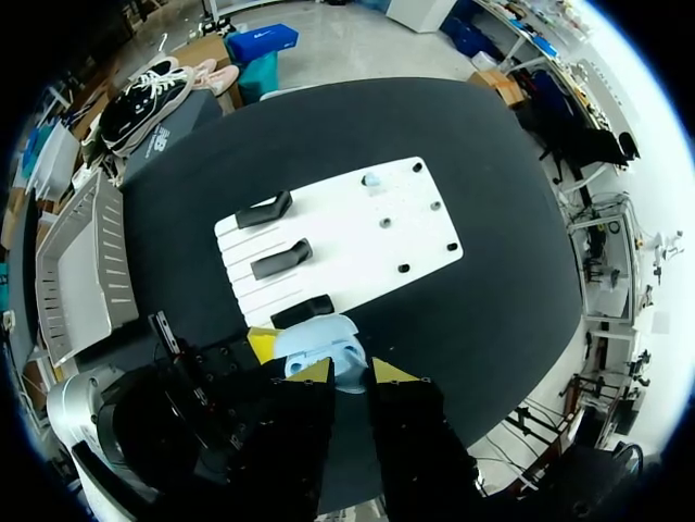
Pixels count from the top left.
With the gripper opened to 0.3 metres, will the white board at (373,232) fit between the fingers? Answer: yes
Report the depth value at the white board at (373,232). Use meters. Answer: Its depth is about 0.277 metres.
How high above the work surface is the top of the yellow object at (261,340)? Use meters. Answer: It reaches 0.139 metres.
